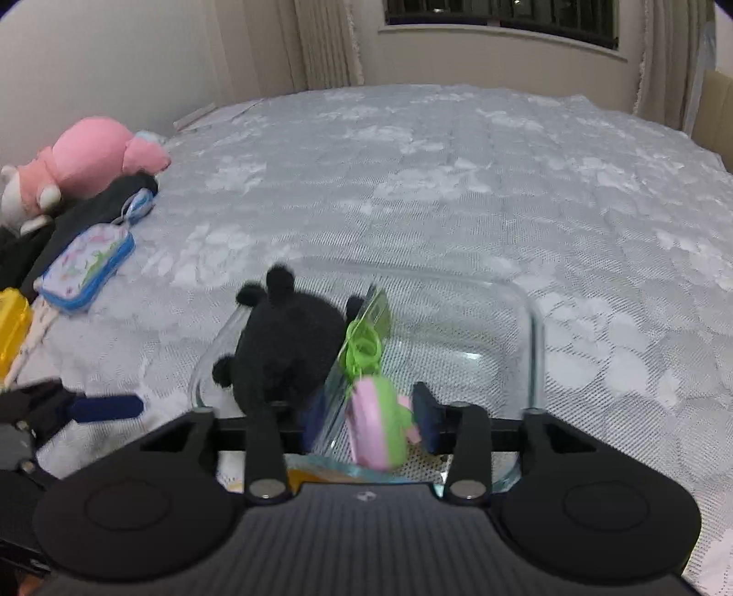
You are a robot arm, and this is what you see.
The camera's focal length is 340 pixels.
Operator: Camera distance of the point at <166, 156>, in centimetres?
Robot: I'd say 67.4 centimetres.
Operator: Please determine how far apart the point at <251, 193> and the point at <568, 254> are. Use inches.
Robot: Close to 16.9 inches.
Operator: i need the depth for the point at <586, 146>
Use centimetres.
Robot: The camera is 50.7 centimetres from the point at <586, 146>.
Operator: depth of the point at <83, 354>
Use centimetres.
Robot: Maybe 27.7 centimetres.
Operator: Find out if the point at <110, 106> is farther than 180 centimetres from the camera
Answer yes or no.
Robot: No
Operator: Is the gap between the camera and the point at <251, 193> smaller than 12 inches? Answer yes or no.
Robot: No
